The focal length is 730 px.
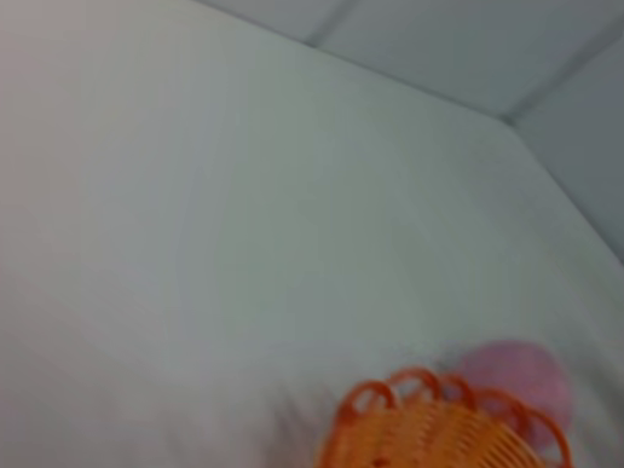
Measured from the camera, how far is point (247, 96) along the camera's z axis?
0.445 meters

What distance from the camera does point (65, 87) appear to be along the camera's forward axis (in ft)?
1.071

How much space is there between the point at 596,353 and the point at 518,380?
0.808 ft

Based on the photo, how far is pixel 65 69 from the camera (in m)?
0.335

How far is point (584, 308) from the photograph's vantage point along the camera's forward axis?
24.52 inches

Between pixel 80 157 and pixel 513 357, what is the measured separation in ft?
0.735

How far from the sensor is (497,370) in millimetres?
362

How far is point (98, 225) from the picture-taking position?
28.5 cm

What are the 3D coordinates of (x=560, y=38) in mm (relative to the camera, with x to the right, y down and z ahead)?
(250, -198, 756)

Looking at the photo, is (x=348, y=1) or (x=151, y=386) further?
(x=348, y=1)

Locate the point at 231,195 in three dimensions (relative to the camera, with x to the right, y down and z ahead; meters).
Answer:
(-0.040, -0.019, 0.364)

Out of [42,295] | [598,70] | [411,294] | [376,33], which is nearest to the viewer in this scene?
[42,295]

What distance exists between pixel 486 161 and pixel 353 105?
205 millimetres

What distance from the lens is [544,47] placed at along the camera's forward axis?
75.9cm

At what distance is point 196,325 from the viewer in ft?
0.940

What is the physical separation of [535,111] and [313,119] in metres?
0.443

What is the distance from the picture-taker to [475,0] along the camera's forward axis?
2.059ft

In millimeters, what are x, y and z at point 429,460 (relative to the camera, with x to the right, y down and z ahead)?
(48, 93, 302)

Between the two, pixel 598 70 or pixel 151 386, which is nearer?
pixel 151 386

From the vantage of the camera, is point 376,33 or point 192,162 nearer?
point 192,162

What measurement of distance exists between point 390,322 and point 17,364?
0.212 metres

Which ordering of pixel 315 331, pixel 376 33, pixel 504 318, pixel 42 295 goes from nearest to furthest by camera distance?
pixel 42 295 < pixel 315 331 < pixel 504 318 < pixel 376 33

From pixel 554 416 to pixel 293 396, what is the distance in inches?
5.35
